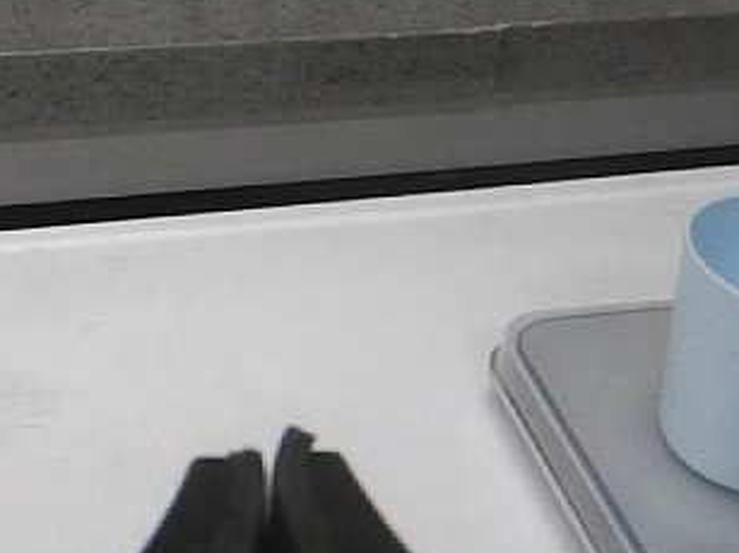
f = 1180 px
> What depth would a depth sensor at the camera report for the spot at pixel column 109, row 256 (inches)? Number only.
22.2
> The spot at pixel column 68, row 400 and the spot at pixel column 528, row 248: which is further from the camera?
spot at pixel column 528, row 248
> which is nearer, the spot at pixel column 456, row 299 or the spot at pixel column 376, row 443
spot at pixel column 376, row 443
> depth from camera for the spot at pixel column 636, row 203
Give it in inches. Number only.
25.5
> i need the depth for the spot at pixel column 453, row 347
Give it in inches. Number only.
20.8
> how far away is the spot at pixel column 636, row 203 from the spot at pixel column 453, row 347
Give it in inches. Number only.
6.8
